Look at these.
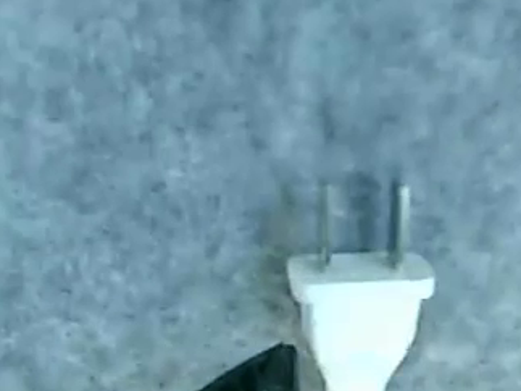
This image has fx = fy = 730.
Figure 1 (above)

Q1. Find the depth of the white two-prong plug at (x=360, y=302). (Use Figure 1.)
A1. ~4.4 inches

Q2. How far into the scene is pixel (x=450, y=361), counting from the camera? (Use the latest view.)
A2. ~5.3 inches

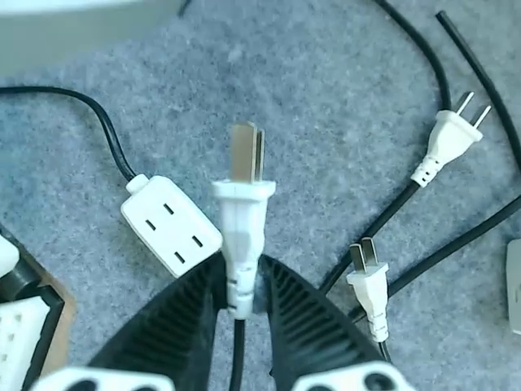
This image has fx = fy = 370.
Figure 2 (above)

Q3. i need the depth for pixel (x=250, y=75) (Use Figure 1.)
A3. ~4.7 inches

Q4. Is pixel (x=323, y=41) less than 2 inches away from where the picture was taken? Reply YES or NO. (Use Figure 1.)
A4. NO

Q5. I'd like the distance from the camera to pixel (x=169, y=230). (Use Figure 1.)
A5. ~5.0 inches

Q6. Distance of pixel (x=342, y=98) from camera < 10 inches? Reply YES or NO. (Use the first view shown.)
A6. YES

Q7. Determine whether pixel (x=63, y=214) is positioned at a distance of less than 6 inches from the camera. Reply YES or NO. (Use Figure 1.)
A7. YES

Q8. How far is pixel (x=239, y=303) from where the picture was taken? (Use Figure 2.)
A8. ~4.5 inches

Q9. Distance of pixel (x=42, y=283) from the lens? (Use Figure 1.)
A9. ~5.1 inches

